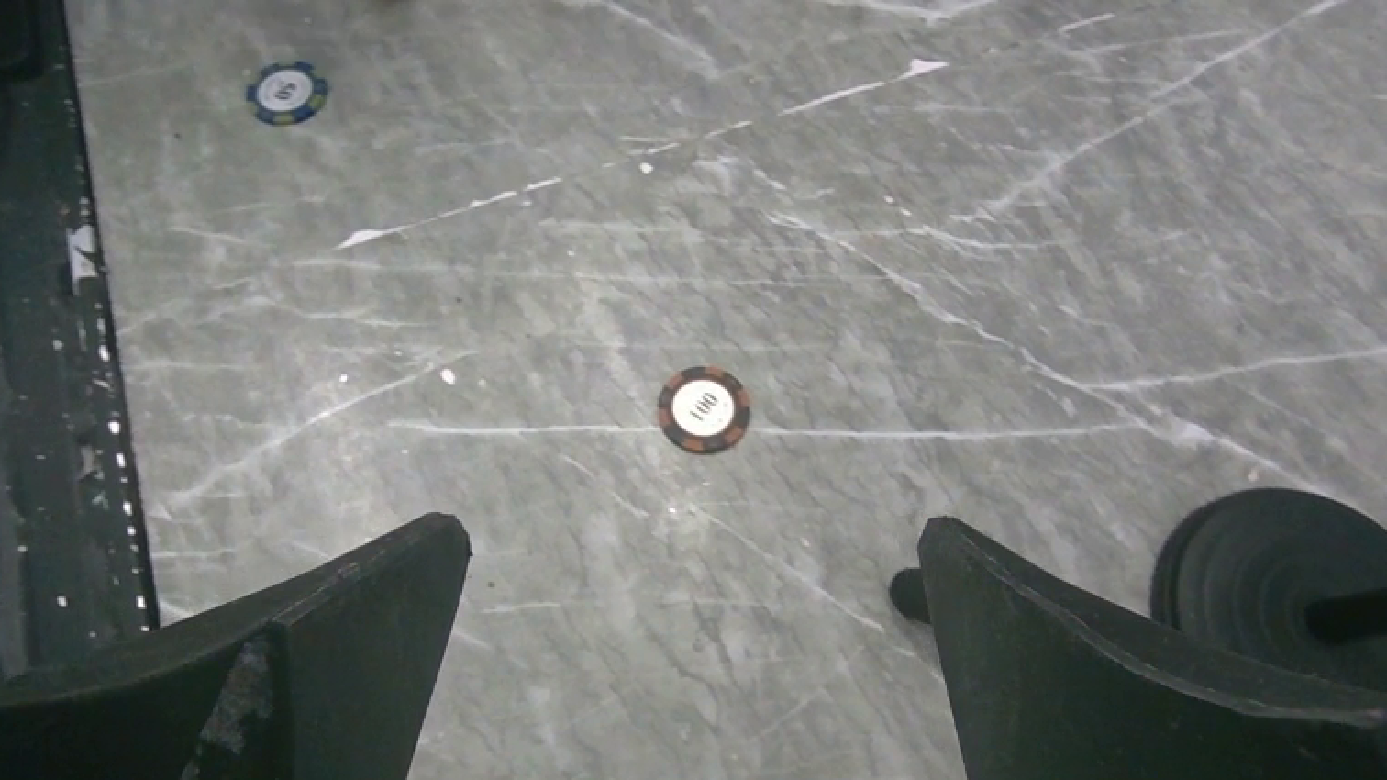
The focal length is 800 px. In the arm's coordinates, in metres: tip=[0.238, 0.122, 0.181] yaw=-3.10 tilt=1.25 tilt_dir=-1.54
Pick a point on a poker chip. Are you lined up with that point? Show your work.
Poker chip: at (705, 402)
Spot straight below the gripper: (690, 650)
Error right in the picture ≈ 0.005 m
Error up in the picture ≈ 0.105 m
Picture right, in the arm's axes = (cos(yaw), sin(yaw)) = (cos(-3.10), sin(-3.10)) = (-0.999, -0.042)
Picture up, in the arm's axes = (-sin(yaw), cos(yaw)) = (0.042, -0.999)
Move = error right × picture right + error up × picture up = 0.005 × (-0.999, -0.042) + 0.105 × (0.042, -0.999) = (-0.001, -0.105) m
New position = tip + move = (0.238, 0.122) + (-0.001, -0.105) = (0.237, 0.017) m
Length of the move = √((-0.001)² + (-0.105)²) = 0.105 m
Lined up (within 0.02 m)? 0.105 ≥ 0.02, so no
